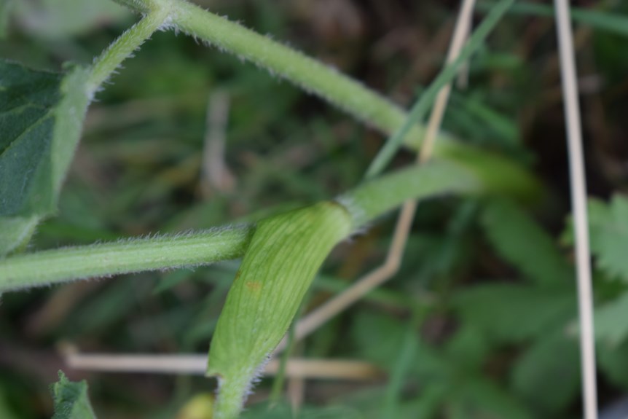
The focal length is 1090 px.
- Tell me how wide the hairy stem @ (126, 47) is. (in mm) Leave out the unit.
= 4
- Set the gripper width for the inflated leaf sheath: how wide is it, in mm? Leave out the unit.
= 14
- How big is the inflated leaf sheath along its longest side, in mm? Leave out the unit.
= 44
